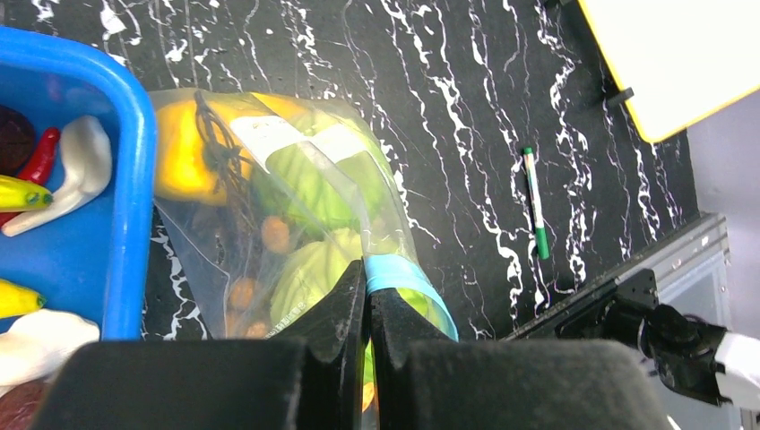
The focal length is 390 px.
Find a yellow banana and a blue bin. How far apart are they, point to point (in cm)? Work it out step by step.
Yellow banana: at (24, 196), depth ≈ 22.7 cm
Blue bin: at (77, 259), depth ≈ 30.1 cm
Difference in the image plane ≈ 5.2 cm
Depth difference = 30.1 − 22.7 = 7.4 cm
Distance = √(difference in the image plane² + depth difference²) = √(5.2² + 7.4²) = 9.0 cm
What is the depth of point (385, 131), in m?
0.398
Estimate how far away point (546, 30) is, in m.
0.464
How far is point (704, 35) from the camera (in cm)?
44.8
